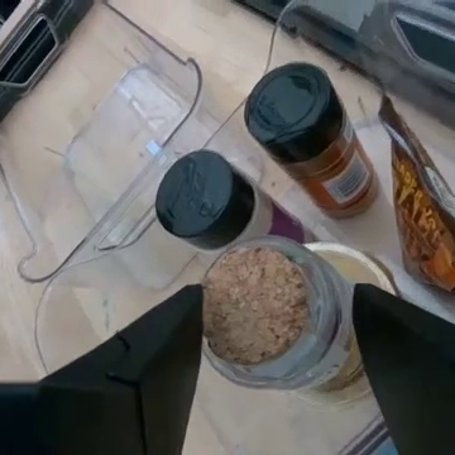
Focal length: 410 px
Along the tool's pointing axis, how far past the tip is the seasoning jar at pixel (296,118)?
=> 97 millimeters.
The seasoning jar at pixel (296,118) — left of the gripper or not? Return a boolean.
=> False
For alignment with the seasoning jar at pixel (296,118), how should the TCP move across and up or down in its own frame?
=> 16 millimeters right; 38 millimeters up.
